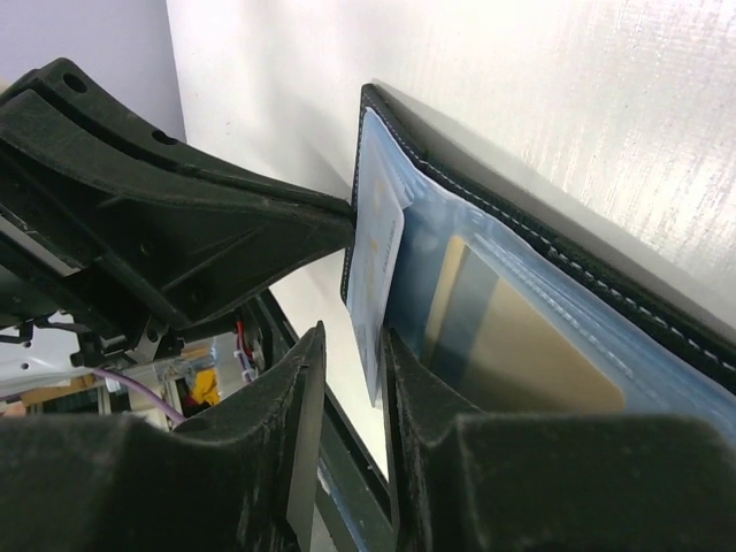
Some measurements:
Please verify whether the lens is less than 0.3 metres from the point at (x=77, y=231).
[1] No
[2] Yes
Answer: 2
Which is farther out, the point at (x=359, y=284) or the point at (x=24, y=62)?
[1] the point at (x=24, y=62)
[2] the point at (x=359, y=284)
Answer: 1
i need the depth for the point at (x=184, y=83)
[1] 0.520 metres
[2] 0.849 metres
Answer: 1
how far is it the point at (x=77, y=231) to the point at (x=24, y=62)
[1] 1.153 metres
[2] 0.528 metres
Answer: 2
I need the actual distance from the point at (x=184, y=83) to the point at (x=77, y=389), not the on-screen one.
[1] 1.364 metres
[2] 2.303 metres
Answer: 2
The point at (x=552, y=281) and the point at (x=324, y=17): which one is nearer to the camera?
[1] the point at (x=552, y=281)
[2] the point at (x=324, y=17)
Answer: 1
